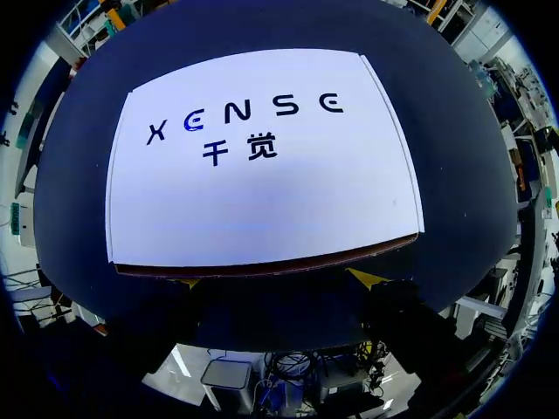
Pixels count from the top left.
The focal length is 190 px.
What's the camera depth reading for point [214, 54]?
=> approximately 14.1 cm
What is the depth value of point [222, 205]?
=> approximately 8.0 cm
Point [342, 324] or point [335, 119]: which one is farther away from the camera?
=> point [342, 324]
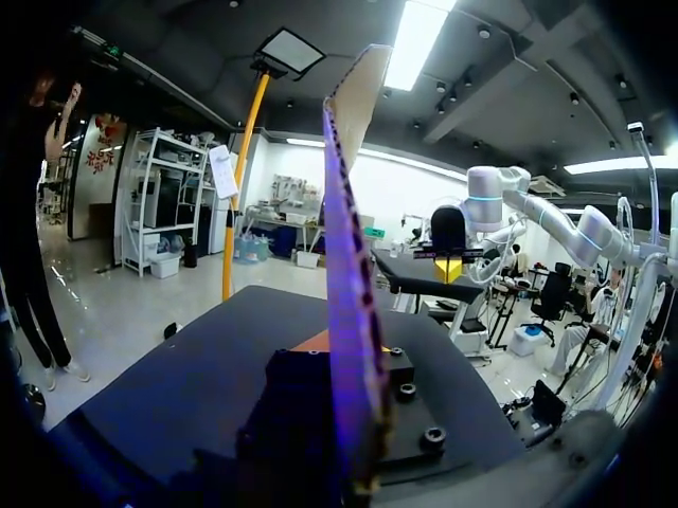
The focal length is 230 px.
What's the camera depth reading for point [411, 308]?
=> approximately 142.8 cm
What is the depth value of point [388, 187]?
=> approximately 455.6 cm
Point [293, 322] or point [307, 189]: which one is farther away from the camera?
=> point [307, 189]
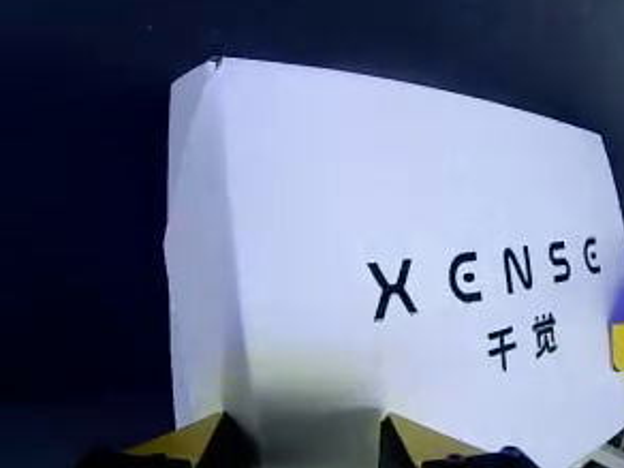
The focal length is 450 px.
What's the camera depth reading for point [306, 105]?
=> approximately 10.7 cm
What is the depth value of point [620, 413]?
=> approximately 15.8 cm
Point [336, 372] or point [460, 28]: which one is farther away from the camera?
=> point [460, 28]
